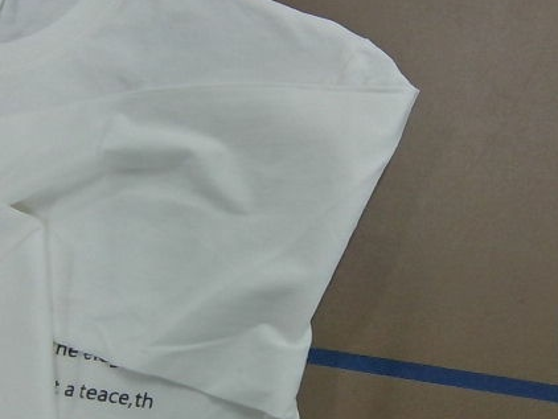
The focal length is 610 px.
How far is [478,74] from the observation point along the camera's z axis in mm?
405

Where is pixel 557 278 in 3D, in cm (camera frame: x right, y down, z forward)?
(17.1, 4.2, 36.3)

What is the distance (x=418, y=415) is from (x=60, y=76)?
320 millimetres

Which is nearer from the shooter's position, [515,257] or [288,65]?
[515,257]

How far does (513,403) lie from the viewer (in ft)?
1.132

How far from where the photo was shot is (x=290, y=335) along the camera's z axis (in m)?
0.352

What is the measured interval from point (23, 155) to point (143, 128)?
3.11 inches

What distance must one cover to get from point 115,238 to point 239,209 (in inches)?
3.12

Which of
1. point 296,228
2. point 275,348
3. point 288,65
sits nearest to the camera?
point 275,348

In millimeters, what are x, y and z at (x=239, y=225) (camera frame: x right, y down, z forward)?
(-24, 10, 388)

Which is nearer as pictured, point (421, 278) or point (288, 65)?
point (421, 278)

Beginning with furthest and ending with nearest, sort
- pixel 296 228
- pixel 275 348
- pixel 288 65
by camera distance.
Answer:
pixel 288 65, pixel 296 228, pixel 275 348

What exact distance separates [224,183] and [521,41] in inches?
8.73

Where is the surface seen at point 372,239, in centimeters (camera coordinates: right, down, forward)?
(5.8, 1.9, 38.0)

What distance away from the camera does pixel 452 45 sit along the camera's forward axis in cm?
41.3

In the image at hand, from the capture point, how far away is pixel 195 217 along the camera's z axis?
390 mm

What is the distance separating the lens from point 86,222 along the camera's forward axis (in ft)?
1.291

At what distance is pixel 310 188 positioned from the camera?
0.387 metres

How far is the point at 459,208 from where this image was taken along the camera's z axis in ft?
1.250

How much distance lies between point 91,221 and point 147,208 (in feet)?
0.116

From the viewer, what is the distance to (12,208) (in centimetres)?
39.6

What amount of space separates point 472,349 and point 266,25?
0.830 ft

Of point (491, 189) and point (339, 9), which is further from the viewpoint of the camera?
point (339, 9)
